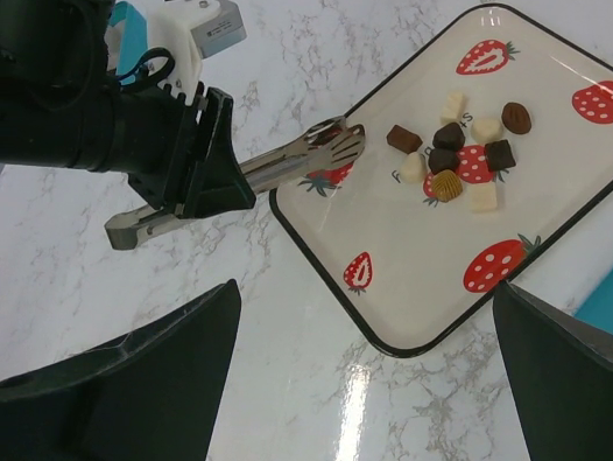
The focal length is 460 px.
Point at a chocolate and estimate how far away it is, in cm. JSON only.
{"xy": [401, 139], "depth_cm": 49.1}
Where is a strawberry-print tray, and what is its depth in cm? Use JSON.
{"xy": [409, 262], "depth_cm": 45.0}
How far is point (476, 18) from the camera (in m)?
0.525
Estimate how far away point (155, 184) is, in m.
0.332
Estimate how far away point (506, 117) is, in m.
0.464
